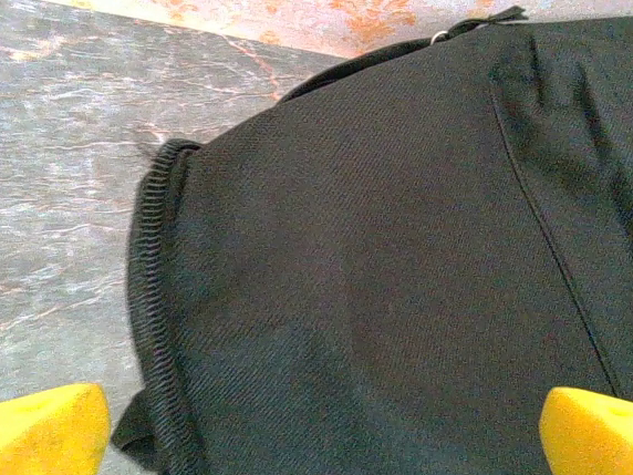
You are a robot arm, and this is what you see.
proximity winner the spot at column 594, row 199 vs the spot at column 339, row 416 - The spot at column 339, row 416.
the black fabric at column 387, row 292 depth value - 5 inches.
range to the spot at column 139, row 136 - 11 inches.
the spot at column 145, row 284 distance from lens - 4 inches.
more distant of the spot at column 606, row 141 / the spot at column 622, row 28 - The spot at column 622, row 28.
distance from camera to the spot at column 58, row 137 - 11 inches.
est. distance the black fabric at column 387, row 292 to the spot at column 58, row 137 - 10 inches.
